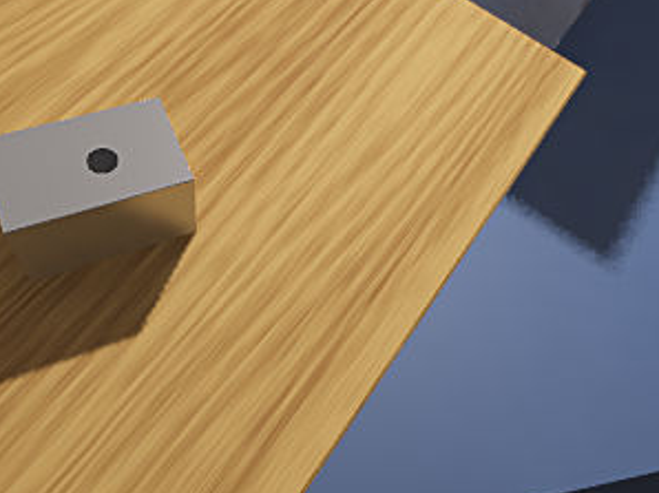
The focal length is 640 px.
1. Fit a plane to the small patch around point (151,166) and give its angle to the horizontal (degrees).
0
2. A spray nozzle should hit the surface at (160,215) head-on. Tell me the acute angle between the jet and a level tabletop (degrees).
0
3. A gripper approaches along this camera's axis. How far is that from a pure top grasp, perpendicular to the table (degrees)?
29
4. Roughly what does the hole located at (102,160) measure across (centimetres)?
1.4
